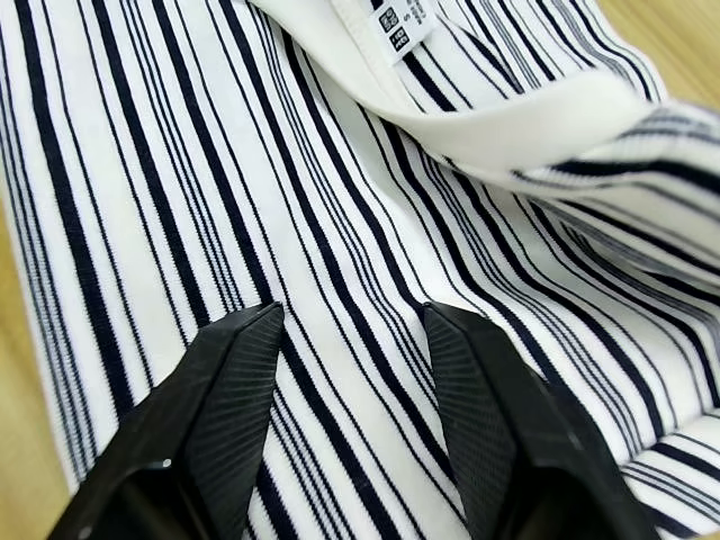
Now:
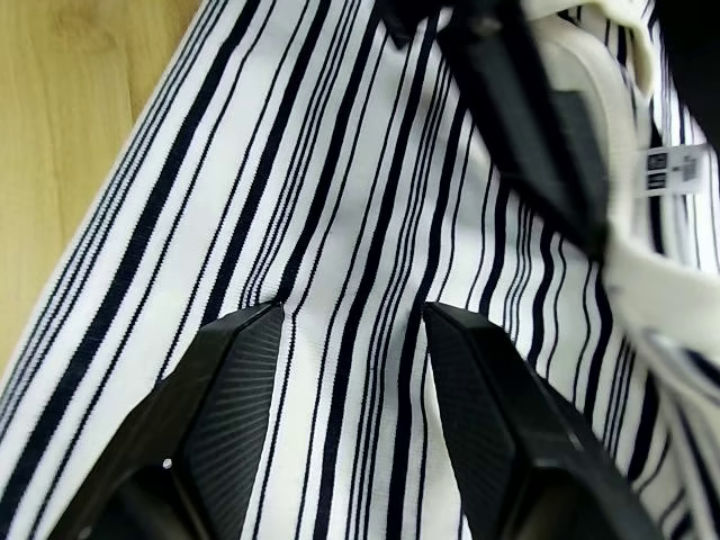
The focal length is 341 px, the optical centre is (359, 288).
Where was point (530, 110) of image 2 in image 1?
moved
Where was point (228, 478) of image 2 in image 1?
on the gripper
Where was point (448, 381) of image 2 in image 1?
on the gripper
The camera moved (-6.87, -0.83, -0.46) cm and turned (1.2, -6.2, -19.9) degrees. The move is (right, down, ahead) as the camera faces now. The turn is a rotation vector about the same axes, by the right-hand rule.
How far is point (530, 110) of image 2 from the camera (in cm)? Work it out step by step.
Match in image 1: it moved, so can't triangulate
Depth by eye ≈ 8.9 cm
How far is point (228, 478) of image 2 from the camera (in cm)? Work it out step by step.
Match in image 1: it moves with the camera, so can't triangulate
Depth by eye ≈ 6.4 cm
